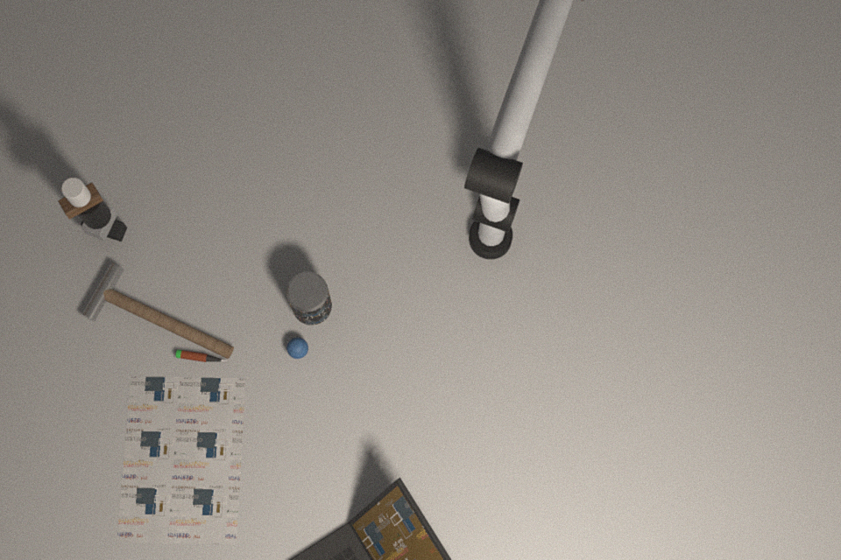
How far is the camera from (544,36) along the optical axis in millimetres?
1762

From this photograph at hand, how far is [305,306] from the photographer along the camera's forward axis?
83.10 inches

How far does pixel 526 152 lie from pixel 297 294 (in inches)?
21.16

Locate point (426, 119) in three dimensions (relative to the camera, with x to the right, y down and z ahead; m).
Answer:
(0.011, -0.312, 2.327)

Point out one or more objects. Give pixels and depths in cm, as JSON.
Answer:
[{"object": "hammer", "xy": [148, 313], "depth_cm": 219.3}, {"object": "marker", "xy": [196, 356], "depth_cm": 218.2}]

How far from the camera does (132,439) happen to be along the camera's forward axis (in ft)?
7.074

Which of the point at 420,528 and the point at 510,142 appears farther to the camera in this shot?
the point at 420,528

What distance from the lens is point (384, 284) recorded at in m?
2.236

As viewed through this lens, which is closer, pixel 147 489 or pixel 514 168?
pixel 514 168

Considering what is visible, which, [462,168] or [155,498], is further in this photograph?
[462,168]

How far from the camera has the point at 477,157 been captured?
1679 millimetres

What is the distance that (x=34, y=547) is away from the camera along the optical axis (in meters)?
2.105

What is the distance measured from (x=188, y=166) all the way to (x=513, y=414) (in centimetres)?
77.8

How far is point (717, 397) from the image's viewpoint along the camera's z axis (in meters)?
2.181

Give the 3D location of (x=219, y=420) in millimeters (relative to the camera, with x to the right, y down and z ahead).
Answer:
(-363, 254, 2166)

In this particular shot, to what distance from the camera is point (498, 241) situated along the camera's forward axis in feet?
7.245

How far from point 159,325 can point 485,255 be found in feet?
2.016

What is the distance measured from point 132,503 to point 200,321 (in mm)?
348
